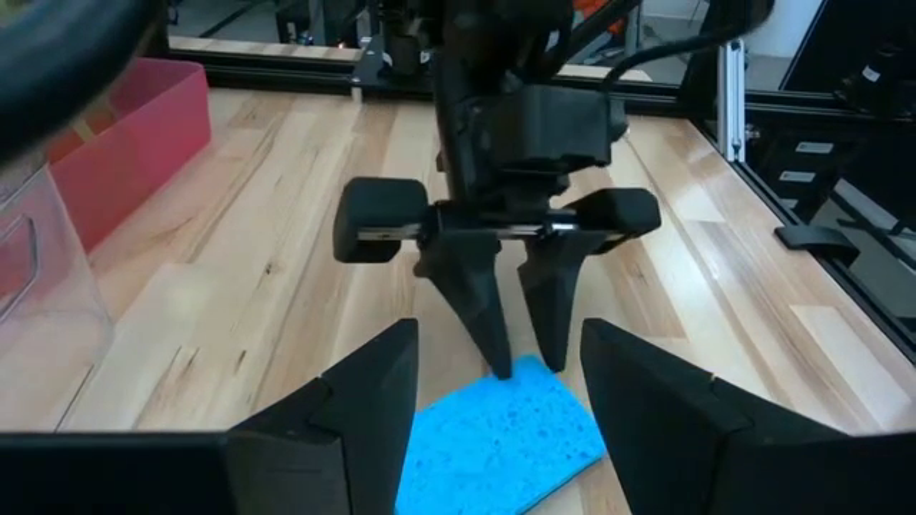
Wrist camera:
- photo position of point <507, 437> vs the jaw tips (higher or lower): Lower
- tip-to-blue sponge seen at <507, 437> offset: Right: 1 centimetre; down: 10 centimetres; forward: 9 centimetres
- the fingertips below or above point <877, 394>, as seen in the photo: Above
